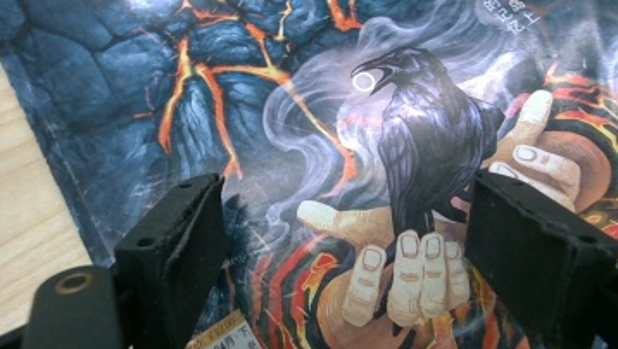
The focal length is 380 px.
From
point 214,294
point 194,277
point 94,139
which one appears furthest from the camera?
point 94,139

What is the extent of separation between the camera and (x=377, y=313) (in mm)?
94

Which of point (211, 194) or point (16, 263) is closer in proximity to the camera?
point (211, 194)

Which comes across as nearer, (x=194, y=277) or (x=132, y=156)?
(x=194, y=277)

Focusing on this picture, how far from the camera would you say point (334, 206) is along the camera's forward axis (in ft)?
0.331

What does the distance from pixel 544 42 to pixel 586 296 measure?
92 millimetres

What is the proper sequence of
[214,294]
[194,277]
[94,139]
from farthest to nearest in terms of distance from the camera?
[94,139] > [214,294] > [194,277]

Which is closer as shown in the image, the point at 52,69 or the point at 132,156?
the point at 132,156

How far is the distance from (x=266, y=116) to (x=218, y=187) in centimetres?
3.0

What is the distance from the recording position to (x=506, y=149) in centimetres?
10.4

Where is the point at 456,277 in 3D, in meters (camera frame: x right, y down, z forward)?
(0.038, 0.026, 0.095)

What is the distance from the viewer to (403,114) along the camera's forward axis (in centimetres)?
10.9

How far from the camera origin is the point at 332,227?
99 millimetres

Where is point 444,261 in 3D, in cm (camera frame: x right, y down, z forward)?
(3.5, 2.3, 9.6)

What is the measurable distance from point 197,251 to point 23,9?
0.435 feet

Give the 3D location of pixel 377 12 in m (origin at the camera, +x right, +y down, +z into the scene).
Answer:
(0.023, -0.055, 0.126)

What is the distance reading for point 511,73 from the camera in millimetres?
116

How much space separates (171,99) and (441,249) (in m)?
0.088

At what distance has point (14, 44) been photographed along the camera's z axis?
0.452 ft

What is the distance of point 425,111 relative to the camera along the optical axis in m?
0.109

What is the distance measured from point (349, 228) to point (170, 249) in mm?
48

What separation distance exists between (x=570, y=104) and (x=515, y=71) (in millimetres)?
19

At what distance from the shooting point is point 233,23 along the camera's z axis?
126 millimetres
